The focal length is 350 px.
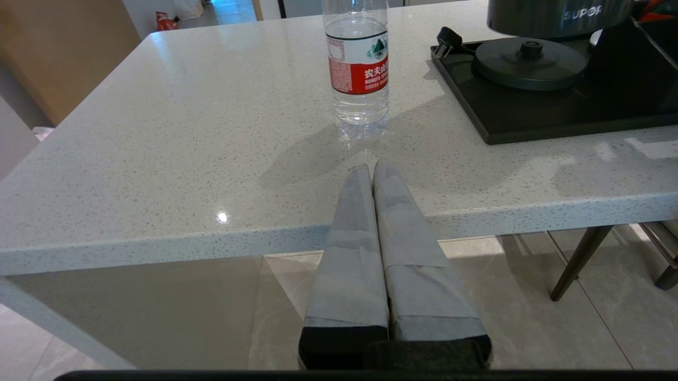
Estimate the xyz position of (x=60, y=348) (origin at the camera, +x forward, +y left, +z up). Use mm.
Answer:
(1180, 974, -542)

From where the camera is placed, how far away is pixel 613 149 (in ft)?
1.143

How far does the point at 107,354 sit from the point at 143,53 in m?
0.521

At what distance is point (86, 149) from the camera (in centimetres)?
42.1

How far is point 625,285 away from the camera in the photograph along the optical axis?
44.55 inches

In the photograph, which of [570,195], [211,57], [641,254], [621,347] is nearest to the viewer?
[570,195]

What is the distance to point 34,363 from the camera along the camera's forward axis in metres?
1.156

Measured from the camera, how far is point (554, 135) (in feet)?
1.189

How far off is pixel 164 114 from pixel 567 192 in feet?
1.612

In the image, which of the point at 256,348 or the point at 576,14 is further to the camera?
the point at 256,348

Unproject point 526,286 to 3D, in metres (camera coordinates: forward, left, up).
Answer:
(1.168, -0.659, -0.318)

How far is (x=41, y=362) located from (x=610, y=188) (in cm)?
163.5

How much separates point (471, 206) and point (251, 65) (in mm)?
427

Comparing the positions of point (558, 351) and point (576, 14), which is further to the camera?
point (558, 351)

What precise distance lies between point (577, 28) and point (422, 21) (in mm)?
350

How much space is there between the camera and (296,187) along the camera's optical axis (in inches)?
13.63

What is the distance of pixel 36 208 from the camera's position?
351 millimetres

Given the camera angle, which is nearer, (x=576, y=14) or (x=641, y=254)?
(x=576, y=14)

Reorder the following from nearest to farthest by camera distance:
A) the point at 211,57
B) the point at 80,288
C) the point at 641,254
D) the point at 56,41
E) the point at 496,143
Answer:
1. the point at 496,143
2. the point at 80,288
3. the point at 211,57
4. the point at 641,254
5. the point at 56,41

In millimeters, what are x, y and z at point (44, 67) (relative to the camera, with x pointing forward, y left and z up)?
(1374, 1198, 521)

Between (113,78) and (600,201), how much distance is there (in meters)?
0.698

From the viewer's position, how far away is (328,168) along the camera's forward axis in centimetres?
36.2

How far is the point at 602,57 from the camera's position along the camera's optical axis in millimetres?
407
